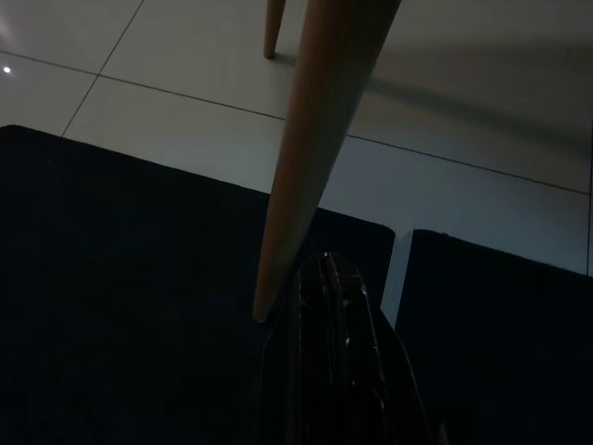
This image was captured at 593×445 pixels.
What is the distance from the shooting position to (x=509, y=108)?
85.0 cm

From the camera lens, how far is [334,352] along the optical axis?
0.234 feet

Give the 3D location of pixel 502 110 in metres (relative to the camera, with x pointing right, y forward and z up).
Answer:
(0.464, 0.849, 0.252)

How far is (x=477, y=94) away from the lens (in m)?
0.861

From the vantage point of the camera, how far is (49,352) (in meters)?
0.693

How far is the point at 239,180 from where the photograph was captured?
31.77 inches

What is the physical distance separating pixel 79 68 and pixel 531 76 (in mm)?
1096

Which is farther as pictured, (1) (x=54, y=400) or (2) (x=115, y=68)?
(2) (x=115, y=68)

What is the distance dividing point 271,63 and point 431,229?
21.17 inches

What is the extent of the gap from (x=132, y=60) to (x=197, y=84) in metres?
0.192

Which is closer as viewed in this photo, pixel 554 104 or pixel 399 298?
pixel 399 298

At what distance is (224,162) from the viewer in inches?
32.43

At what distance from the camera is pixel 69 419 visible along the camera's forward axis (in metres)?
0.649

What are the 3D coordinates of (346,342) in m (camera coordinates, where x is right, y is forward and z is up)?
(0.009, 0.072, -0.023)

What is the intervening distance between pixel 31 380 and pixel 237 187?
51.8cm

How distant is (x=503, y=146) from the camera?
32.46 inches

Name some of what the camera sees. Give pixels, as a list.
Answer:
- wooden table leg [315, 147]
